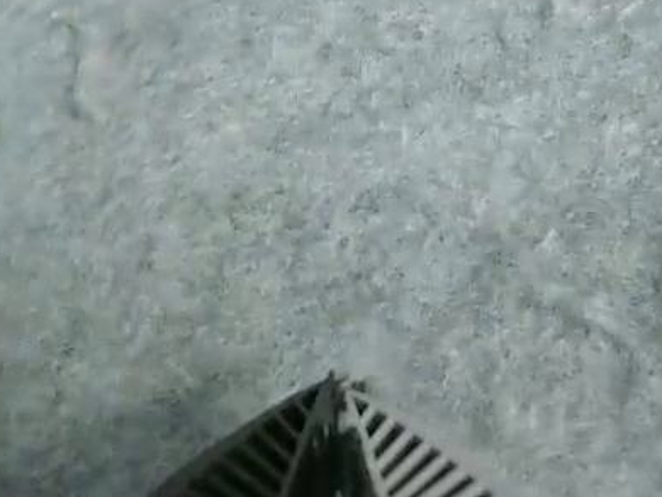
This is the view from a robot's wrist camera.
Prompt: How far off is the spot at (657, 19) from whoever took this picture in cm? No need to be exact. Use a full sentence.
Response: From the viewpoint of this photo, the spot at (657, 19) is 22 cm away.

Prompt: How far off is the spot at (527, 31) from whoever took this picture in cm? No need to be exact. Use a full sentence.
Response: From the viewpoint of this photo, the spot at (527, 31) is 23 cm away.

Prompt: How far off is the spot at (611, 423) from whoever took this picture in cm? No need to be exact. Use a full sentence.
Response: From the viewpoint of this photo, the spot at (611, 423) is 17 cm away.

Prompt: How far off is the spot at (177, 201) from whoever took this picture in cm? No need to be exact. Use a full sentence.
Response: From the viewpoint of this photo, the spot at (177, 201) is 22 cm away.

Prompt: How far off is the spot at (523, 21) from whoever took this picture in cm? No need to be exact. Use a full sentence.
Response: From the viewpoint of this photo, the spot at (523, 21) is 23 cm away.

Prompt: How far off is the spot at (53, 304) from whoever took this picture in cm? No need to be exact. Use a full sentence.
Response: From the viewpoint of this photo, the spot at (53, 304) is 21 cm away.

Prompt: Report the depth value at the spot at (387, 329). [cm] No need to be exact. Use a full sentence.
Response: By my estimate, the spot at (387, 329) is 19 cm from the camera.

